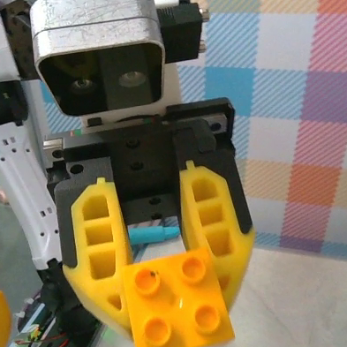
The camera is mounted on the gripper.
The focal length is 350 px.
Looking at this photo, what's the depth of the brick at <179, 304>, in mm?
Approximately 114 millimetres.

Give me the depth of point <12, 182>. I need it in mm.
445 millimetres, roughly.

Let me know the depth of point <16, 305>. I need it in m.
That's 0.590 metres.

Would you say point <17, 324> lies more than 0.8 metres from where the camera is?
No.

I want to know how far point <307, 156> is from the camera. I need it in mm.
Looks like 645 millimetres.

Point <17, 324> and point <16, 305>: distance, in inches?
The distance is about 1.9 inches.

